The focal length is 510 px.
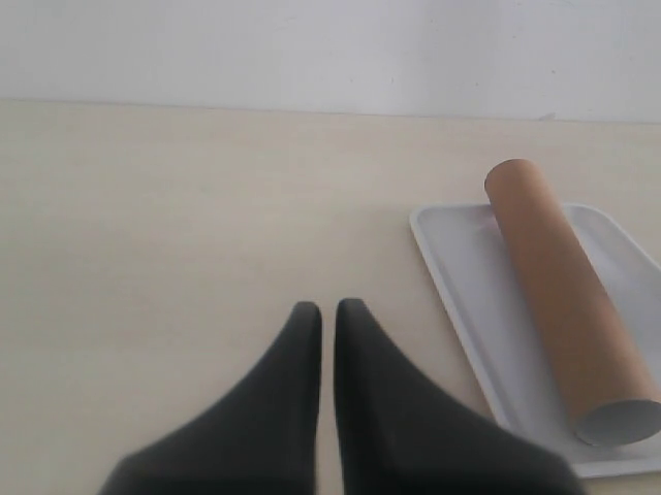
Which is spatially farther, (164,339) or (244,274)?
(244,274)

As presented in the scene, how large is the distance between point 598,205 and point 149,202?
1.454 ft

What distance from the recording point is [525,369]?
0.338m

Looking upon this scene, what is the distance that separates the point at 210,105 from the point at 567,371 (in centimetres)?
52.0

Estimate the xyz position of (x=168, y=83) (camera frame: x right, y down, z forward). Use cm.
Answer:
(-19.9, -17.6, 63.7)

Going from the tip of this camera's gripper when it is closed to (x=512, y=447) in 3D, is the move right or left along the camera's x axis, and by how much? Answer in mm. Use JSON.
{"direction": "right", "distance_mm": 20}

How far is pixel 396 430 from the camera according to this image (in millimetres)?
64

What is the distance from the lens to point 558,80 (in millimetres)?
674

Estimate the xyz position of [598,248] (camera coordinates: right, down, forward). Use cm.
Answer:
(24.2, 2.1, 45.9)

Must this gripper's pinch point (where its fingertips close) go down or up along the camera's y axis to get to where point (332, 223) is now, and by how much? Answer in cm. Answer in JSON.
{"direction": "up", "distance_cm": 3.3}

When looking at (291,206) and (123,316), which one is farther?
(291,206)

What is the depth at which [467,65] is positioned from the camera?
0.652 metres

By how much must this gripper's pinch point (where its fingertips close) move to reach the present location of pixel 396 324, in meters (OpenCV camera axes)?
(0.047, 0.040, 0.244)

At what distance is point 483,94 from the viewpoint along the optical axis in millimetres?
678

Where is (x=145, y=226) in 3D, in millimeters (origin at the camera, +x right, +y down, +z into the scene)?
(-158, 2, 440)

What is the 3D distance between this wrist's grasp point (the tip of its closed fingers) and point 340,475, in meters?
0.184

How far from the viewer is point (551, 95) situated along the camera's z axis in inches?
27.01

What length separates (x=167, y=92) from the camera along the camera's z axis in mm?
644

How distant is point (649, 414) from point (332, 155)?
389mm

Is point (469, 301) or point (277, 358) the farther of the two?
point (469, 301)

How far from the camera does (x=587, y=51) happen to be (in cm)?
65.2

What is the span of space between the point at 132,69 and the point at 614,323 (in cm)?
57.3

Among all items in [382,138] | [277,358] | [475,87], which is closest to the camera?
[277,358]

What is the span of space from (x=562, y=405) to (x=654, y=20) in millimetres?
547

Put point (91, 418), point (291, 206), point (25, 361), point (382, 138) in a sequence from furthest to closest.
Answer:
1. point (382, 138)
2. point (291, 206)
3. point (25, 361)
4. point (91, 418)

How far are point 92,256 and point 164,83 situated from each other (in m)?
0.309

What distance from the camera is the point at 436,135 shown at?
641 mm
